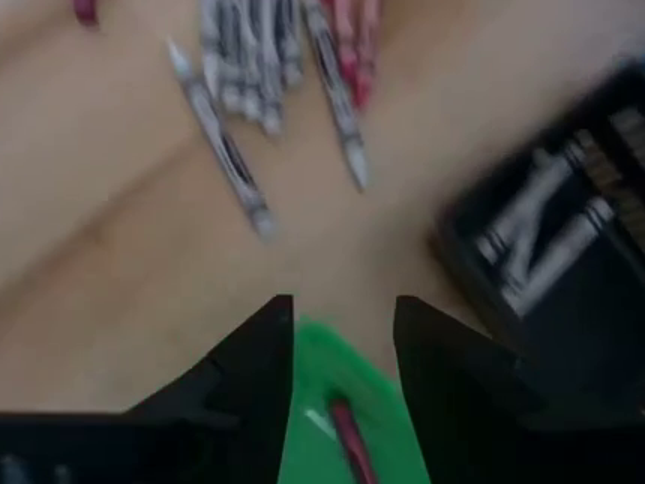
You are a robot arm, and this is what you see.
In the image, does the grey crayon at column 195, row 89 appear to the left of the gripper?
Yes.
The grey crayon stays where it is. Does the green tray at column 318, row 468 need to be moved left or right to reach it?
Left.
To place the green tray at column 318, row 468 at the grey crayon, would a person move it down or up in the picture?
Up.
